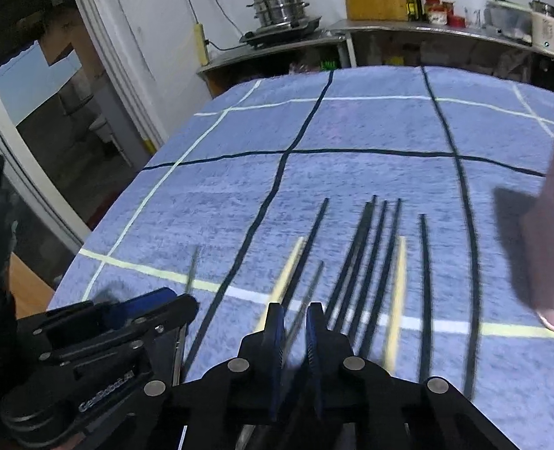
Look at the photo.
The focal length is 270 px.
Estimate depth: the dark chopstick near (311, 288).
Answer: 163 mm
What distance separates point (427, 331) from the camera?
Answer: 121 mm
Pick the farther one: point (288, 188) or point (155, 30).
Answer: point (155, 30)
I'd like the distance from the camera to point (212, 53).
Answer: 1207 mm
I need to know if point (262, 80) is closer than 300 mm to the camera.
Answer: nope
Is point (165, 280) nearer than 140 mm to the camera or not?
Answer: nope
